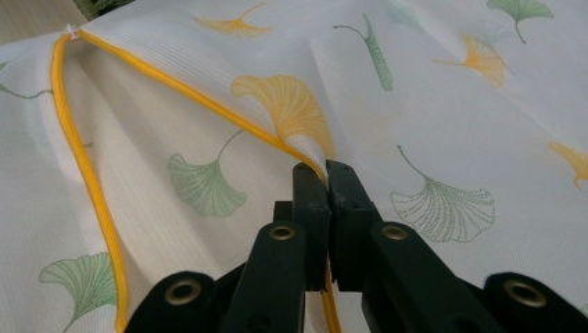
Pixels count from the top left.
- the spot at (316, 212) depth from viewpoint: 82 mm
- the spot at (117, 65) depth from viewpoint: 202 mm
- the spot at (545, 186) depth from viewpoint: 205 mm
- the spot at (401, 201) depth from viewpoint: 192 mm
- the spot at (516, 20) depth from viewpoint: 275 mm
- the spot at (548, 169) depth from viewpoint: 211 mm
